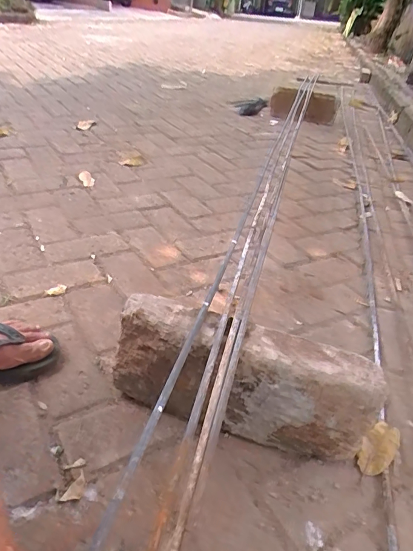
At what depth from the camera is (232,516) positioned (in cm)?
52.5

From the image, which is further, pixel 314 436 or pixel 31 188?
pixel 31 188

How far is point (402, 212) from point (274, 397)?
3.455ft

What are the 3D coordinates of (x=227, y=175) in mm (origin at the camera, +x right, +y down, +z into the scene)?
(80, -374, 1507)

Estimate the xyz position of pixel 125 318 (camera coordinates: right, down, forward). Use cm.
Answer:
(-11.9, 6.3, 59.1)

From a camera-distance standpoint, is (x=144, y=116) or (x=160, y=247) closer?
(x=160, y=247)

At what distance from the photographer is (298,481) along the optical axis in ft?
1.88

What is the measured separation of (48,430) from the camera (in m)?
0.60

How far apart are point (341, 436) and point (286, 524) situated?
0.14 metres

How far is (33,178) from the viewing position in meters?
1.26

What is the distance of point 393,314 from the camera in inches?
36.23

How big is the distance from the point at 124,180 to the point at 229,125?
2.636ft

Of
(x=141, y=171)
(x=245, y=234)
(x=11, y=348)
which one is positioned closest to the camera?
(x=11, y=348)

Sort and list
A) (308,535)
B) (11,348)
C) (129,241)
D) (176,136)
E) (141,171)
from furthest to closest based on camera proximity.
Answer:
(176,136) > (141,171) > (129,241) > (11,348) > (308,535)

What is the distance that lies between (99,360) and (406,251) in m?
0.91

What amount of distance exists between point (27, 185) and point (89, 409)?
0.83 m

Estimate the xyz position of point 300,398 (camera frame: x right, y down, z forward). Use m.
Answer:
(0.128, 0.168, 0.550)

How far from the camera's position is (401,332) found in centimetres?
87.4

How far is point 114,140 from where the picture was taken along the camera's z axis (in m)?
1.61

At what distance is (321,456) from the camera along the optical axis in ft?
1.95

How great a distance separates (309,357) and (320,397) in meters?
0.05

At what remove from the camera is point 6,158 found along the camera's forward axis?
1.35 meters

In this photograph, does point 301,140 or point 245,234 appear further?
point 301,140
